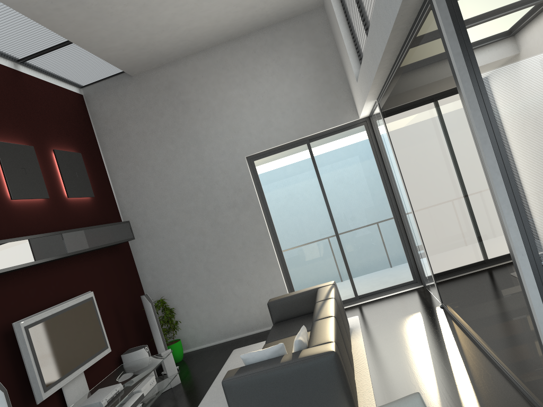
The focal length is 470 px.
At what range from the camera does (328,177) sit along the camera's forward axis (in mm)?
7330

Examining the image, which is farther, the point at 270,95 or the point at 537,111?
the point at 270,95

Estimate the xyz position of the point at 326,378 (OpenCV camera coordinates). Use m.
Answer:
(0.41, 1.28, 3.45)

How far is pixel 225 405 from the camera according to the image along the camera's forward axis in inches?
191

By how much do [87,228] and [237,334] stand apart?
2.93 metres

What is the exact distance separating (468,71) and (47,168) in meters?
5.31

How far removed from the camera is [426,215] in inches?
196

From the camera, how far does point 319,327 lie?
4.14m

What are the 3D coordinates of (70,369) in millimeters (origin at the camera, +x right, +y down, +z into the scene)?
(-2136, 1763, 5004)

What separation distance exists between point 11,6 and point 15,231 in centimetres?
232

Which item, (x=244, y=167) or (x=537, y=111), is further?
(x=244, y=167)

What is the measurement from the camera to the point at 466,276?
13.1ft

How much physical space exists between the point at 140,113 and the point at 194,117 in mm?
901

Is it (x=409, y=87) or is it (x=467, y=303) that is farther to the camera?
(x=467, y=303)

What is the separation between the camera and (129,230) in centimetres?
711

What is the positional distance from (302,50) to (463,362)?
499 cm

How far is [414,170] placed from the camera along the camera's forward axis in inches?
191

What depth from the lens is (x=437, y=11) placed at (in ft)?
8.53

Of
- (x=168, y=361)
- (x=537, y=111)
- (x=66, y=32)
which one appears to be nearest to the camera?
(x=537, y=111)

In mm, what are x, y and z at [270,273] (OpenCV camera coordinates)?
(-12, 1092, 7364)

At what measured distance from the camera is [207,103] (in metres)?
7.42

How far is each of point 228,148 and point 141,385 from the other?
362 centimetres

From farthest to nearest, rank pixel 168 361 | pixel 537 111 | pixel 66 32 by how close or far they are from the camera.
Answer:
pixel 168 361
pixel 66 32
pixel 537 111
